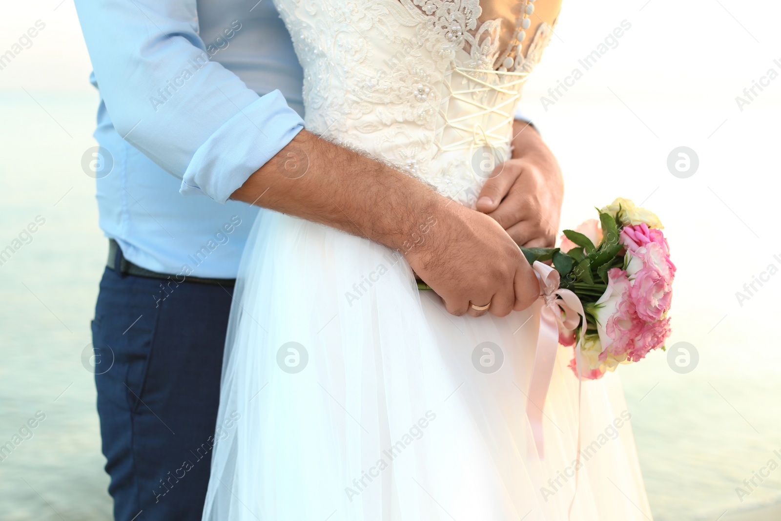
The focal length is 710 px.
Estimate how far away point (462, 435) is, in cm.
64.4
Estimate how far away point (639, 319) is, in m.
0.696
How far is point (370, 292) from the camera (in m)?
0.702
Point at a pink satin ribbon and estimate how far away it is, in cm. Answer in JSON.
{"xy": [548, 346], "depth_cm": 69.9}
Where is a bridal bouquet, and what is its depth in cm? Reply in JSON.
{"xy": [614, 285], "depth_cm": 71.2}
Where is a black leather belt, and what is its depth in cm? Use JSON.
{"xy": [148, 273], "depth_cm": 84.8}
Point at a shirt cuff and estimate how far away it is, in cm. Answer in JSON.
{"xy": [241, 148], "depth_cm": 64.9}
